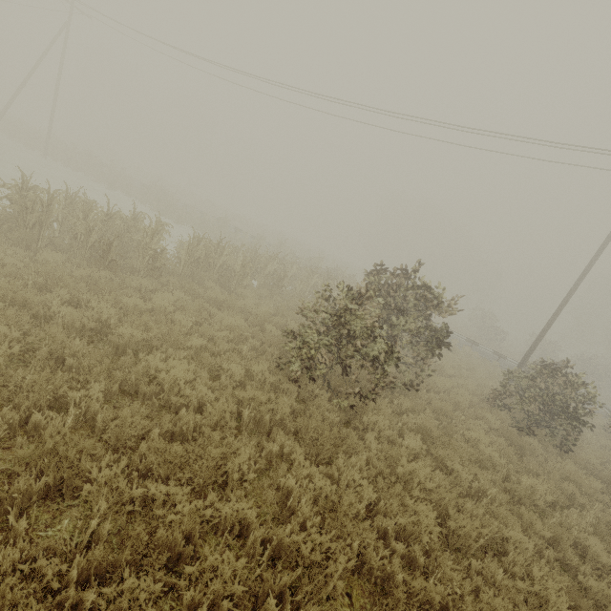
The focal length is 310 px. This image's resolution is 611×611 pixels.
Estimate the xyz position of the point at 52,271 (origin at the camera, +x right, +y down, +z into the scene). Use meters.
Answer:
(-5.51, -0.74, 6.66)

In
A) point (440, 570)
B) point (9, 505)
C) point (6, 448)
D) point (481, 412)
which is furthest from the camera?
point (481, 412)

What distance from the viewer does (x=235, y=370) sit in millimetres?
6109

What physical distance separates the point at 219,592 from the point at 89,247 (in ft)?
28.7

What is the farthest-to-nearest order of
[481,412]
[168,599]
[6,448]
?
[481,412], [6,448], [168,599]

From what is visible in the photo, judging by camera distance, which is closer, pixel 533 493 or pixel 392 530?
pixel 392 530

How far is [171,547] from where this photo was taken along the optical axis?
3.02 meters

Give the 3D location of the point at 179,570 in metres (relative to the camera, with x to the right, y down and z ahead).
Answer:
(-1.25, 2.64, 3.05)

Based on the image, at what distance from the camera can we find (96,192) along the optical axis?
25328mm

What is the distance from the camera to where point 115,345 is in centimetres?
564

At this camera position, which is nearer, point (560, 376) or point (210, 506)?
point (210, 506)

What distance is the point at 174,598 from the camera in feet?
9.29

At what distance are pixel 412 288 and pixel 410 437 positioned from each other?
3769 millimetres

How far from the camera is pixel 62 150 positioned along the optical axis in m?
27.9

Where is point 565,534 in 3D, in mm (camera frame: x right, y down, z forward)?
(5166, 4540, 6066)

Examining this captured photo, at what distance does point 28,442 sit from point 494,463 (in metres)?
8.91

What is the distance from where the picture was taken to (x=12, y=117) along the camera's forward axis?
3409 centimetres

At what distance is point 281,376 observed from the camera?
22.0 ft

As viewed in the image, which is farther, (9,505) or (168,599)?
(9,505)

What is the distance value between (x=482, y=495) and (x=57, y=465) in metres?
7.27
